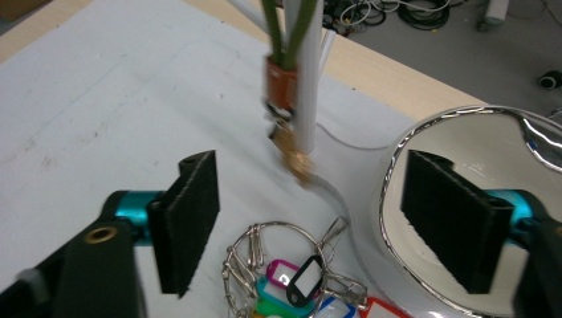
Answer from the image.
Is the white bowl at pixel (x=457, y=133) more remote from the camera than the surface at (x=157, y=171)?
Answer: No.
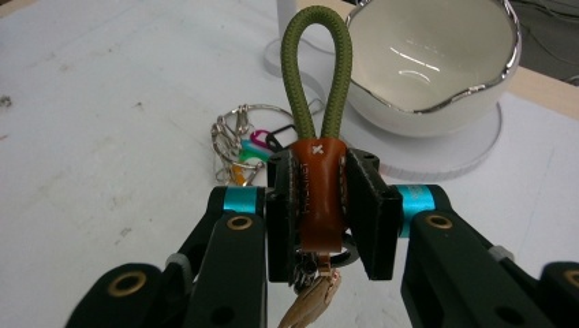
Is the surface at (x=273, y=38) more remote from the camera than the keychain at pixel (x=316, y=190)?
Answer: Yes.
